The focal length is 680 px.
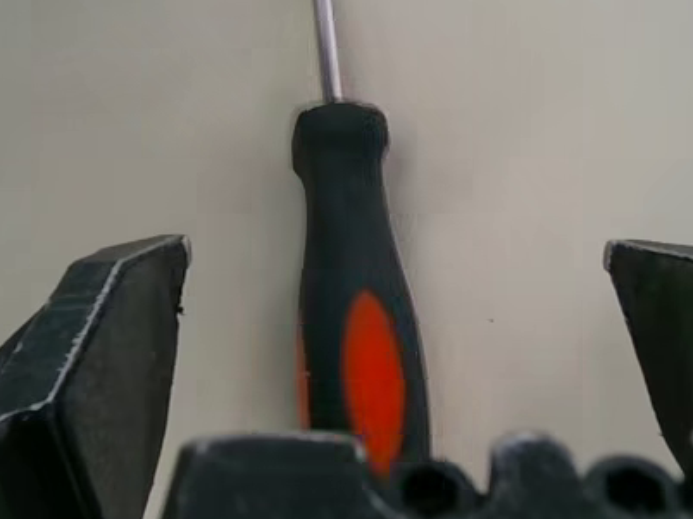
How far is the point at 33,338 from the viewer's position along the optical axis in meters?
0.07

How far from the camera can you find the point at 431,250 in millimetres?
150

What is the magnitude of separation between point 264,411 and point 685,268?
83 millimetres

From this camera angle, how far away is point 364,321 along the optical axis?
0.12 meters

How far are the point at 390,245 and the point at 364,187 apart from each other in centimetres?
1.3

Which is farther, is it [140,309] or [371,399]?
[371,399]

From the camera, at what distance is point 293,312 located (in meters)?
0.14

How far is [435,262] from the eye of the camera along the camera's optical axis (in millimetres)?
149

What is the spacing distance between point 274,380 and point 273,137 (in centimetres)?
5.4

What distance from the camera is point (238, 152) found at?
0.15 meters

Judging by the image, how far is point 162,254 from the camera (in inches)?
3.67

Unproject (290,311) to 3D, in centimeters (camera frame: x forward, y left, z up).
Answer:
(14.2, 1.1, -1.0)

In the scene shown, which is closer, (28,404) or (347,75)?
(28,404)

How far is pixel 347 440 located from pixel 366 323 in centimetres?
7.0

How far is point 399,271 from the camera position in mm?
132

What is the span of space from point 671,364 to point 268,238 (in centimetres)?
8.5

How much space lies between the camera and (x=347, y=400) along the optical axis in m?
0.12

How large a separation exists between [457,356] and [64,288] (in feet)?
0.29

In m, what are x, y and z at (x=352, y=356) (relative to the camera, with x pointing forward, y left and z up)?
(0.122, -0.001, -0.017)

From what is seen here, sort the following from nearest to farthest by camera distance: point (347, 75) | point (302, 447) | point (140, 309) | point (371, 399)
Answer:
point (302, 447), point (140, 309), point (371, 399), point (347, 75)

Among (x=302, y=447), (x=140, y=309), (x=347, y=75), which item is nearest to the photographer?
(x=302, y=447)

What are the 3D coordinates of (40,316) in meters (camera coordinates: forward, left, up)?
(0.069, 0.031, -0.006)
